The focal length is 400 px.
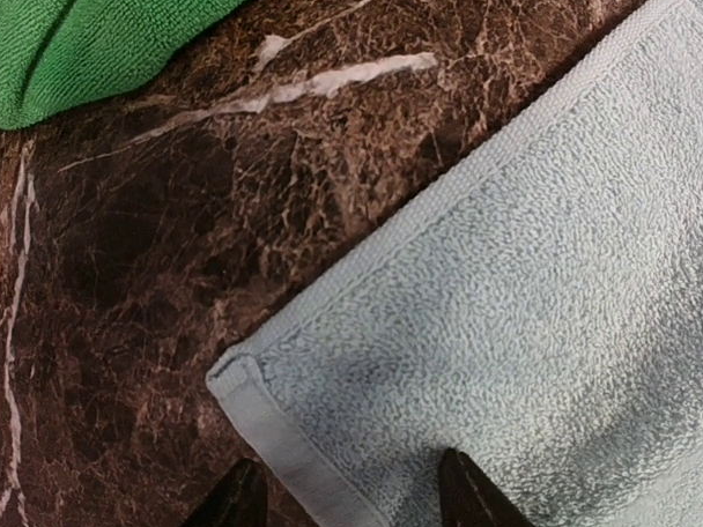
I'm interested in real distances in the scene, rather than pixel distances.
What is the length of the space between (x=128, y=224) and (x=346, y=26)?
3.13 inches

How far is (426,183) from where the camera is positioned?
9.0 centimetres

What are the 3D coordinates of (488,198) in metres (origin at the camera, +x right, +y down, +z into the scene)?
(0.032, -0.015, 0.088)

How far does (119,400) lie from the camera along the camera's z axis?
0.105 metres

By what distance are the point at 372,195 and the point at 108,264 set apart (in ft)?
0.257

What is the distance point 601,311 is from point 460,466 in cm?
5.1

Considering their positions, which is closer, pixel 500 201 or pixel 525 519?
pixel 525 519

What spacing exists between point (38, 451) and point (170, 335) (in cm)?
9.7

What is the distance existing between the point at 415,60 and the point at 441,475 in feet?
0.342

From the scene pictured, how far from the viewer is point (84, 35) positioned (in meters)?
0.073

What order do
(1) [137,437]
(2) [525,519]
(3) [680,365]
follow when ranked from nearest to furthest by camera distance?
(2) [525,519] → (3) [680,365] → (1) [137,437]

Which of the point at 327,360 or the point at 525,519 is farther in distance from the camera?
the point at 327,360

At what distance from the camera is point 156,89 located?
0.312ft

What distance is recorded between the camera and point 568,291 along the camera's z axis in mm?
86

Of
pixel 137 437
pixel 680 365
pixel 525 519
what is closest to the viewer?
pixel 525 519

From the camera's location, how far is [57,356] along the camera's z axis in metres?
0.107

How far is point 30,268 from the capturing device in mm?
105

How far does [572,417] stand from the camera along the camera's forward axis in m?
0.087

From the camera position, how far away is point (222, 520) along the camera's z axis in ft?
0.214

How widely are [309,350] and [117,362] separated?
0.204 feet

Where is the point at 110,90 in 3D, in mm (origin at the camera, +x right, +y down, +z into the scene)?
(-64, -46, 86)

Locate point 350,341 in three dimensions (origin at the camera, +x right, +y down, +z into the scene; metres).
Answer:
(0.000, 0.019, 0.094)
